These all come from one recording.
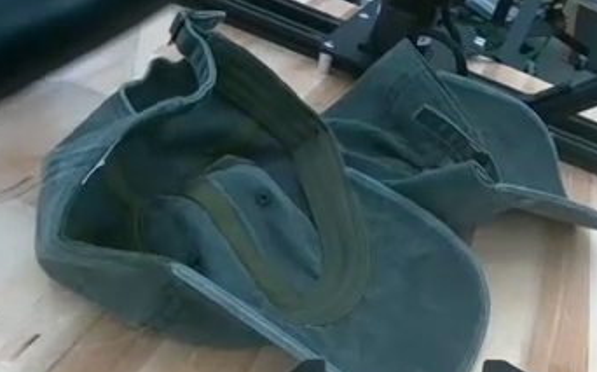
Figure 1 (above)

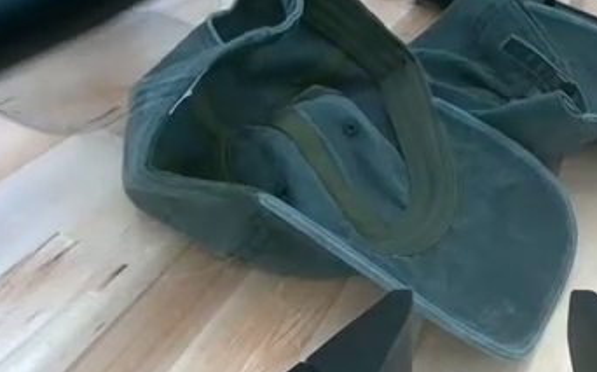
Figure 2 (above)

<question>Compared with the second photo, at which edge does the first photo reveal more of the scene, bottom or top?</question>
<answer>top</answer>
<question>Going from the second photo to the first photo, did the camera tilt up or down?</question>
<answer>up</answer>
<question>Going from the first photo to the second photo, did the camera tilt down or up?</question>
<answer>down</answer>
